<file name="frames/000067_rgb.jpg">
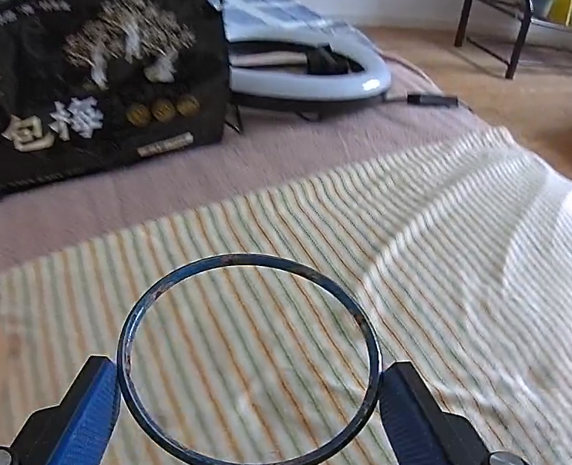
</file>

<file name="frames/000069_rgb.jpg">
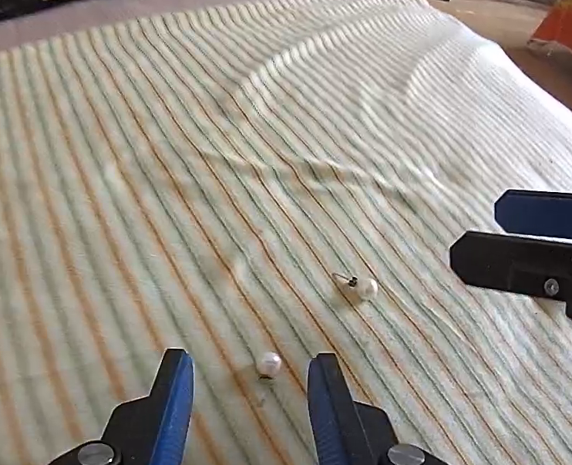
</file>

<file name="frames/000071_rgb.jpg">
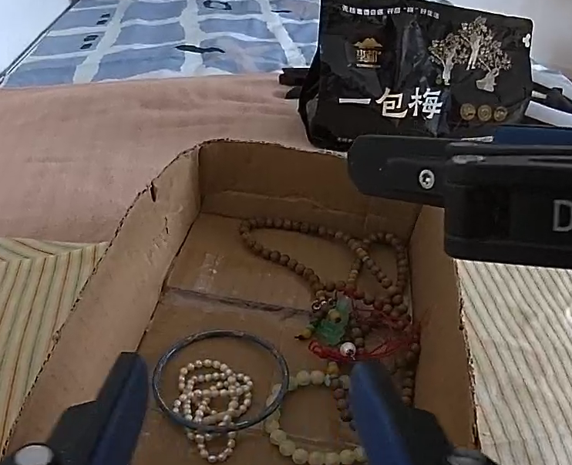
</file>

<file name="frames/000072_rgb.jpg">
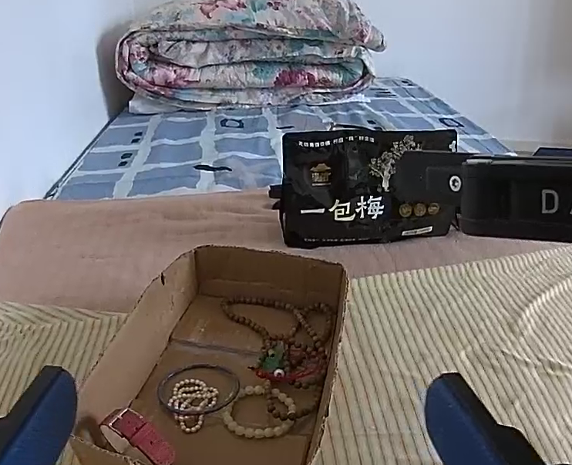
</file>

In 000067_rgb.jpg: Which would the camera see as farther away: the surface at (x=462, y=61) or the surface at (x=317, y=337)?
the surface at (x=462, y=61)
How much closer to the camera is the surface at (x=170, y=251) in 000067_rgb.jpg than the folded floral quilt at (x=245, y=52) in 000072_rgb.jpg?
94.0 cm
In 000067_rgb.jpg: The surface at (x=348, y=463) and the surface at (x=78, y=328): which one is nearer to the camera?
the surface at (x=348, y=463)
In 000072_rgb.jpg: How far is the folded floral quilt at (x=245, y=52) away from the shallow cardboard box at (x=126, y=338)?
104.1 cm
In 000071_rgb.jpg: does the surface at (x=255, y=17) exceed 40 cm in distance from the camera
yep
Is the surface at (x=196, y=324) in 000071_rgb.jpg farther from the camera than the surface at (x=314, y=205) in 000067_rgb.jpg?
nope
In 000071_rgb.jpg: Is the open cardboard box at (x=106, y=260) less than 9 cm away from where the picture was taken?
nope
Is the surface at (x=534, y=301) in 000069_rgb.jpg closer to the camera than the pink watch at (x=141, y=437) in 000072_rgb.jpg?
yep
